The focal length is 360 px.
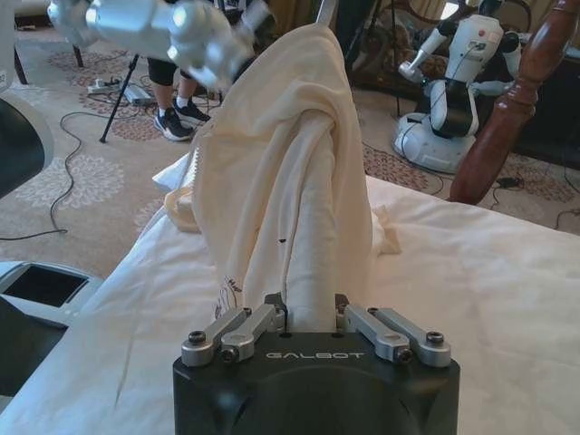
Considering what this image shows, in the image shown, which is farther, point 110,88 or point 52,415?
point 110,88

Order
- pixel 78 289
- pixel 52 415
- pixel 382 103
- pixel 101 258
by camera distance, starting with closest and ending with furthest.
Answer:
pixel 52 415 → pixel 78 289 → pixel 101 258 → pixel 382 103

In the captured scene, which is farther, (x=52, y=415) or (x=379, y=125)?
(x=379, y=125)

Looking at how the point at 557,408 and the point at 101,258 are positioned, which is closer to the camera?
the point at 557,408

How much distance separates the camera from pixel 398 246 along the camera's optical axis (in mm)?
668

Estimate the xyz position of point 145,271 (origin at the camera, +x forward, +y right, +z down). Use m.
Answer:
(0.537, -0.213, 0.079)

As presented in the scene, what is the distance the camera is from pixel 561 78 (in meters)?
2.724

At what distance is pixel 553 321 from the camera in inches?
22.44

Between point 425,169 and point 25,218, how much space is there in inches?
91.38

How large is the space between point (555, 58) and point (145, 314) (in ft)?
3.158

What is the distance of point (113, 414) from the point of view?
14.60 inches

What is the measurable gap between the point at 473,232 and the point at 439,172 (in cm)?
189.8

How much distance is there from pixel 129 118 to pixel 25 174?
186.4 centimetres

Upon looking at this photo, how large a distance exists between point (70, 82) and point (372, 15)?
2.470 metres

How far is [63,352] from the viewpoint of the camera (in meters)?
0.426

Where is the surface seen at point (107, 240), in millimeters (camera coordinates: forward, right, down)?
(1386, -701, 82)

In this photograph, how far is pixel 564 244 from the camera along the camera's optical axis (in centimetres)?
76.0

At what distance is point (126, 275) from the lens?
52.8 cm

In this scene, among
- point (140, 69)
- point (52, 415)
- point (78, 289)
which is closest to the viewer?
point (52, 415)

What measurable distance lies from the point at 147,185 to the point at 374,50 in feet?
9.158

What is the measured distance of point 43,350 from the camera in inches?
29.64

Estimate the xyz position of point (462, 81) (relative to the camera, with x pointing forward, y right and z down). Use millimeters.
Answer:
(2383, 1195, -939)

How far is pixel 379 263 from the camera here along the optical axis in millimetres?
632
